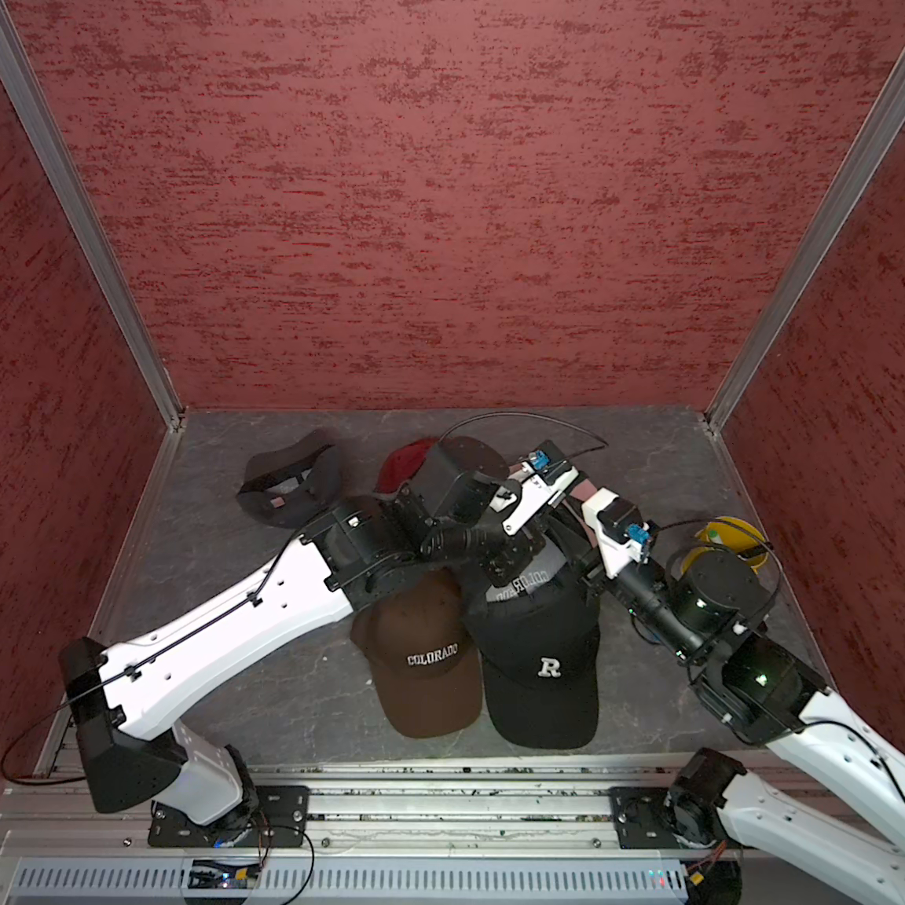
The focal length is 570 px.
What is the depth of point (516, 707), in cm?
84.5
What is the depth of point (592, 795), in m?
0.788
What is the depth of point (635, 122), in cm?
81.4
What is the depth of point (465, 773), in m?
0.817
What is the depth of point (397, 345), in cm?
112.2
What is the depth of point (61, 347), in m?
0.890
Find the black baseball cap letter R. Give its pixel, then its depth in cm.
(548, 694), 84.8 cm
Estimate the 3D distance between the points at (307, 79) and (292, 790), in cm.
96.3
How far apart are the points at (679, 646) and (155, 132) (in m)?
0.959
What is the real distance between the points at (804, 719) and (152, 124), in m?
1.063
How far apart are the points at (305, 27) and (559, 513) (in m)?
0.690
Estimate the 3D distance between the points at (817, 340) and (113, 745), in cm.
113.3
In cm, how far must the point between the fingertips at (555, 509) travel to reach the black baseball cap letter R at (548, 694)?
34.7
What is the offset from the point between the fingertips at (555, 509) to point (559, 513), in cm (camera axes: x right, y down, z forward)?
-0.2, 0.3, -2.5
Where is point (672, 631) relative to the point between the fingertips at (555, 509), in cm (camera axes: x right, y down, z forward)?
8.6, 10.9, -11.1
